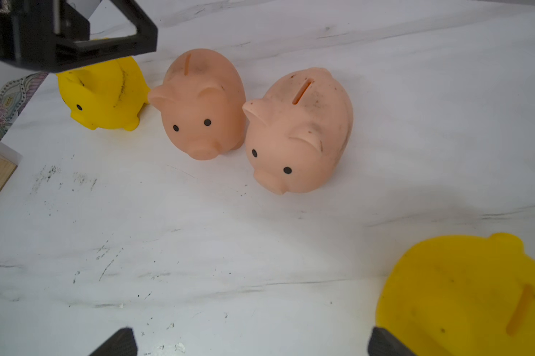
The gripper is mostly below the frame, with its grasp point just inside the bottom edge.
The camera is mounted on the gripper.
To be aimed dead at the peach-pink piggy bank at (302,116), I should move in my camera view up.
Relative to my fingers, the peach-pink piggy bank at (302,116) is on my right.
From the lens, the peach-pink piggy bank at (302,116) is about 8 inches away.
